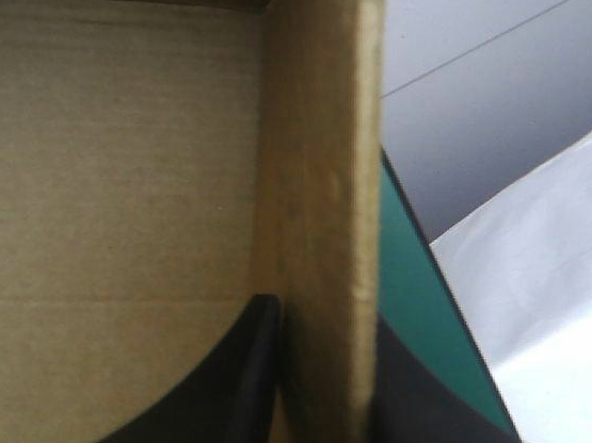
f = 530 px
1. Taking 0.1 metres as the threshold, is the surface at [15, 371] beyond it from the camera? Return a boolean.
True
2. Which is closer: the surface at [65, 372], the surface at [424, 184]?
The surface at [65, 372].
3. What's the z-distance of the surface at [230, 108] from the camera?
Approx. 0.161 metres.
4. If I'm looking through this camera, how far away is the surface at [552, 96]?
Approx. 0.654 metres.
